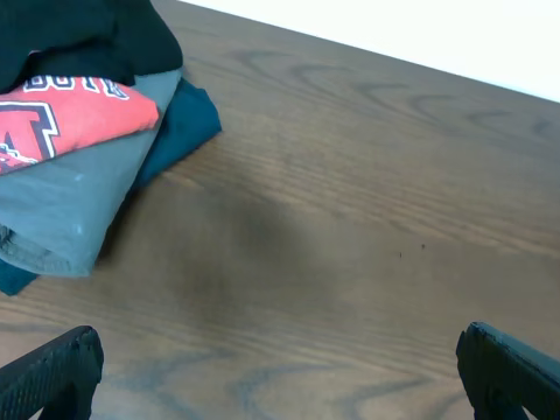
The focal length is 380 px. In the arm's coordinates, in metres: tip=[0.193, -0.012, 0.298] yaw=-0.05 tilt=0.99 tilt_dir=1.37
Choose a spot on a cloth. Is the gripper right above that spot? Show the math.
Cloth: at (20, 40)
Where the gripper would land: (202, 402)
Gap right in the picture ≈ -0.178 m
Gap up in the picture ≈ 0.240 m
Picture right, in the arm's axes = (cos(yaw), sin(yaw)) = (cos(-0.05), sin(-0.05)) = (0.999, -0.050)
Picture up, in the arm's axes = (-sin(yaw), cos(yaw)) = (0.050, 0.999)
Move = gap right · picture right + gap up · picture up = -0.178 · (0.999, -0.050) + 0.240 · (0.050, 0.999) = (-0.166, 0.249) m
Target = tip + move = (0.193, -0.012) + (-0.166, 0.249) = (0.027, 0.237) m
Distance to move = √((-0.166)² + 0.249²) = 0.299 m
Lined up (within 0.02 m)? 0.299 ≥ 0.02, so no
